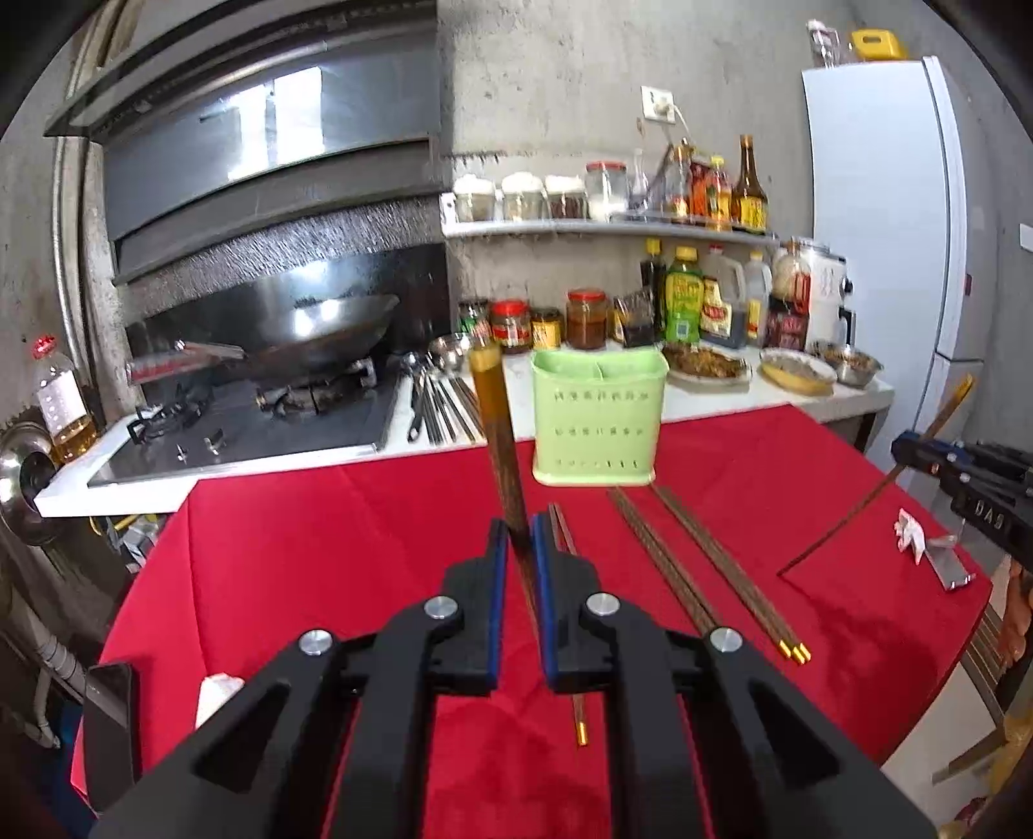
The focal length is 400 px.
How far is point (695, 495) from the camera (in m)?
0.411
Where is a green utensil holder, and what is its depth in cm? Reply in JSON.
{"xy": [598, 420], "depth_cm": 40.6}
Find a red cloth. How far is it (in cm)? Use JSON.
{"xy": [362, 549], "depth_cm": 36.2}
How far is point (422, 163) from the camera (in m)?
0.659
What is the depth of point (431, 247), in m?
0.779
